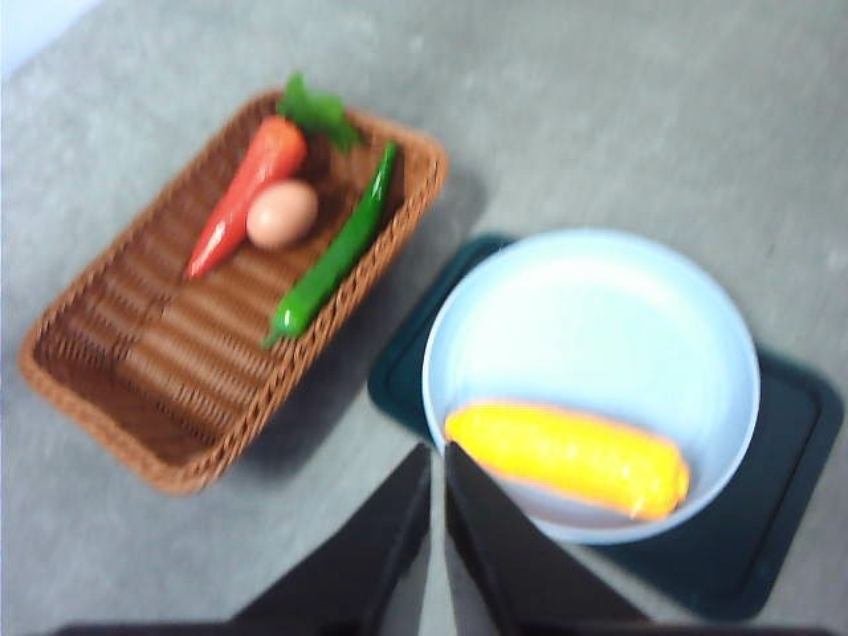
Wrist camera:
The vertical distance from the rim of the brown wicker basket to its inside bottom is 0.056 meters.
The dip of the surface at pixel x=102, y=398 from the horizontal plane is 70 deg.
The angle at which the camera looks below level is 58 deg.
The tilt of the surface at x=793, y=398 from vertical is 87 deg.
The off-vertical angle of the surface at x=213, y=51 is 90 deg.
